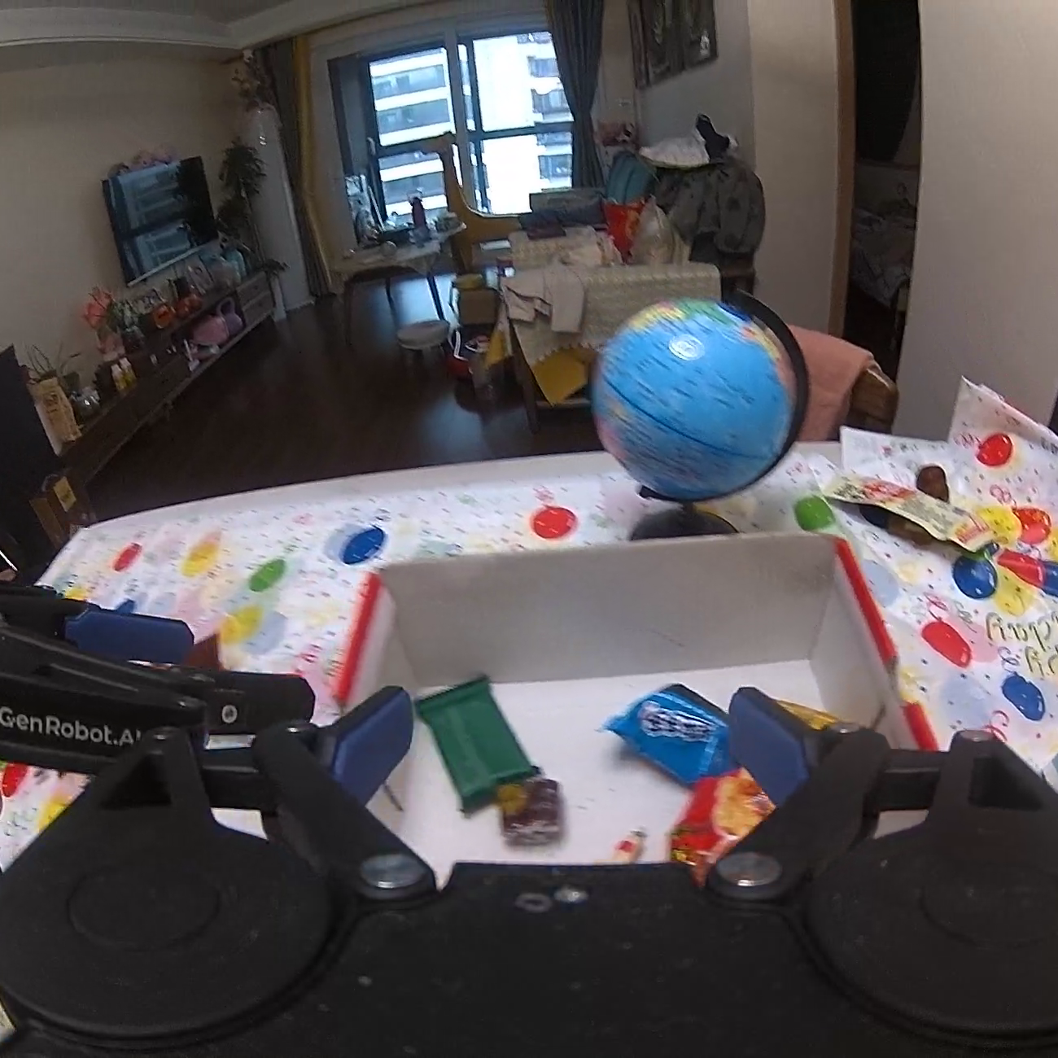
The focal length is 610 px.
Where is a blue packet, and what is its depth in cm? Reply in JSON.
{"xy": [668, 729], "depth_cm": 32.4}
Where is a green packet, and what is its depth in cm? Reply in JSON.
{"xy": [473, 741], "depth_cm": 36.1}
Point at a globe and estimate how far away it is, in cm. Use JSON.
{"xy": [692, 408], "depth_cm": 35.3}
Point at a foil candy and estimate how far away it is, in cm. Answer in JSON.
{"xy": [534, 810], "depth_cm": 30.7}
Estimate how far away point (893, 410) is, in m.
0.74
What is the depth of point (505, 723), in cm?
37.1
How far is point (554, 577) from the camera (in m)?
0.35
